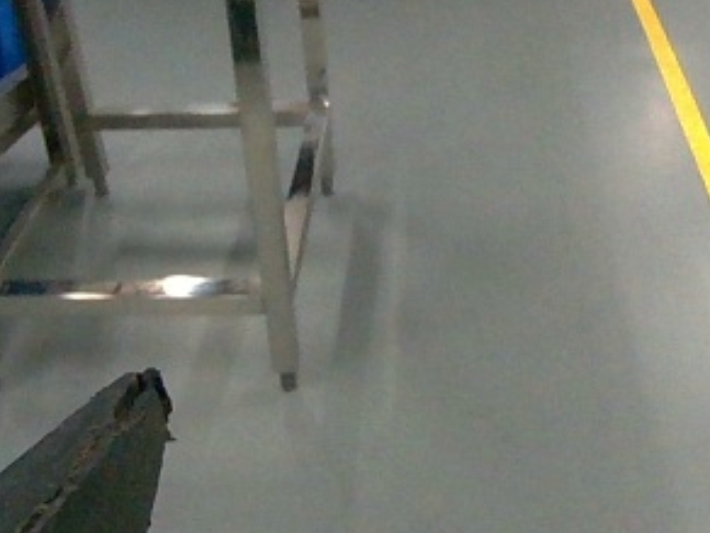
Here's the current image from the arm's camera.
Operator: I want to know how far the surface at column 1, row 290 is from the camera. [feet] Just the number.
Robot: 5.0
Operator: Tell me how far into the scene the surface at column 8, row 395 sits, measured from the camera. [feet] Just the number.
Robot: 5.3
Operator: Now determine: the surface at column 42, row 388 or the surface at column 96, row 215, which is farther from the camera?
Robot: surface at column 96, row 215
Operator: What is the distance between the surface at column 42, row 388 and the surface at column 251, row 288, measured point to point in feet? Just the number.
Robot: 1.3
